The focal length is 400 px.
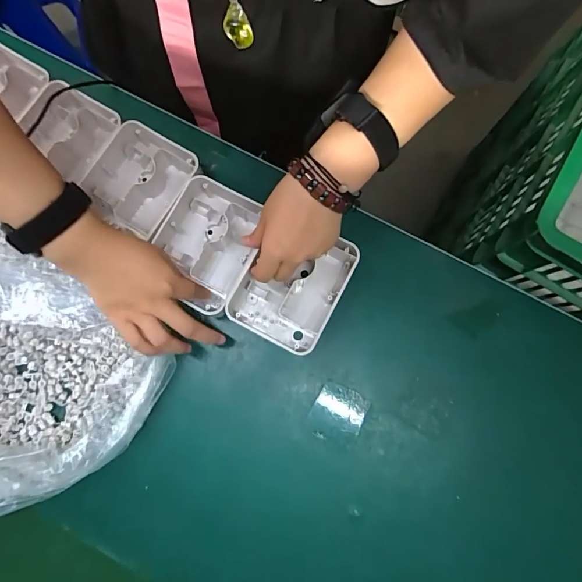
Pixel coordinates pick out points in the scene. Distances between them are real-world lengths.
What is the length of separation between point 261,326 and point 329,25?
29.1cm

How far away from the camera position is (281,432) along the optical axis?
1.357ft

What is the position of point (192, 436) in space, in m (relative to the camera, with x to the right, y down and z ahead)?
(-0.102, 0.150, 0.410)

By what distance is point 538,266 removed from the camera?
46.0 cm

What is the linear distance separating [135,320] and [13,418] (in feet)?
0.605

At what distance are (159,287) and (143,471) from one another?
0.642ft

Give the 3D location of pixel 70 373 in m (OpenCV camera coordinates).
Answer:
(-0.225, 0.084, 0.404)

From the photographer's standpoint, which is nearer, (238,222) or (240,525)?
(240,525)

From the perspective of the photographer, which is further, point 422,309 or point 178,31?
point 422,309

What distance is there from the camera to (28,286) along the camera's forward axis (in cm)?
36.4

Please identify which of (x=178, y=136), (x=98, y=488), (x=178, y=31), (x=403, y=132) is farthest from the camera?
(x=178, y=136)

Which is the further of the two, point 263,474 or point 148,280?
point 263,474

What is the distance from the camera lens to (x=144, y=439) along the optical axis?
0.408 m

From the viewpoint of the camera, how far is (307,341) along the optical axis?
427mm

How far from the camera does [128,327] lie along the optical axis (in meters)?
0.356

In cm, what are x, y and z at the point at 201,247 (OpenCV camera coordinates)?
(-10.0, -4.9, 44.3)

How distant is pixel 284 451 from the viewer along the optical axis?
0.408 m

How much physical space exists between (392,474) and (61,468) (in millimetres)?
307

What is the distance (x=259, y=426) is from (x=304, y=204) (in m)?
0.234

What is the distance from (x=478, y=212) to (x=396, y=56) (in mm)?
439

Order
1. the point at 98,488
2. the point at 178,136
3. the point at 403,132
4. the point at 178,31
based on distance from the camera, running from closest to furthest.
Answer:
the point at 403,132 → the point at 178,31 → the point at 98,488 → the point at 178,136

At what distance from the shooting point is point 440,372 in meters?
0.428

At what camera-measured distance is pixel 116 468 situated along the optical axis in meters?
0.404
